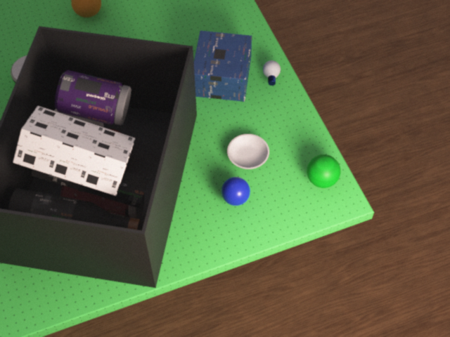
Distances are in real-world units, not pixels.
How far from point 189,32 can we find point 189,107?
0.310m

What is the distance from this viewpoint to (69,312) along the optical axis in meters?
1.336

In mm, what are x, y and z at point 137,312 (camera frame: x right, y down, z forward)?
(-255, 420, 2143)

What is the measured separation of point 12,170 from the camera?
4.483 ft

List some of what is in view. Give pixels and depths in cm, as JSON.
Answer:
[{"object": "box", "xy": [222, 65], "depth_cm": 154.1}, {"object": "bulb", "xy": [271, 71], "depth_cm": 159.1}]

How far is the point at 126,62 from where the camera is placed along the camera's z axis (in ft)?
4.757

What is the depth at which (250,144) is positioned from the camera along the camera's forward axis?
59.94 inches

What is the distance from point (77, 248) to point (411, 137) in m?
1.504

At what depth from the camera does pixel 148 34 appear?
5.546 ft

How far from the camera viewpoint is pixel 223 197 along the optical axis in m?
1.425

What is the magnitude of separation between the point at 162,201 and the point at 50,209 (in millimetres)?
201

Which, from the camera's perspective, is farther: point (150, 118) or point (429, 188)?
point (429, 188)

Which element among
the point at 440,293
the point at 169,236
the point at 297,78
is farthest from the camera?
the point at 440,293

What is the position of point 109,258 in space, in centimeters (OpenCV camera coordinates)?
(-20.1, 15.7, 128.1)

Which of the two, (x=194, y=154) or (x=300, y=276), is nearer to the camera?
(x=194, y=154)

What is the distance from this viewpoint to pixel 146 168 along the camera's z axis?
149.5cm

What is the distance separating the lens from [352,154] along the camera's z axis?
2.433 metres

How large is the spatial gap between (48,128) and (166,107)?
0.370 meters
